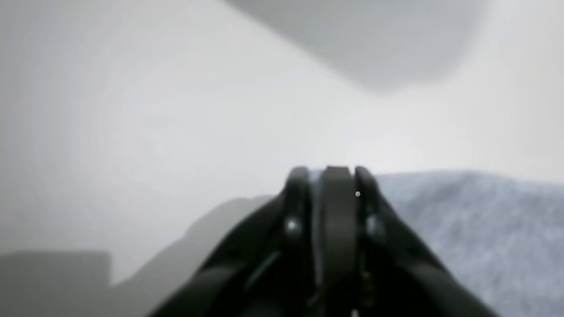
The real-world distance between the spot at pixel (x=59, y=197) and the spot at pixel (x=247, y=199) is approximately seven centimetres.
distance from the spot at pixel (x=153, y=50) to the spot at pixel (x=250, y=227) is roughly eleven centimetres
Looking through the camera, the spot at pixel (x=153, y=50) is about seventeen centimetres away.
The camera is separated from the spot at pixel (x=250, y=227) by nine centimetres.
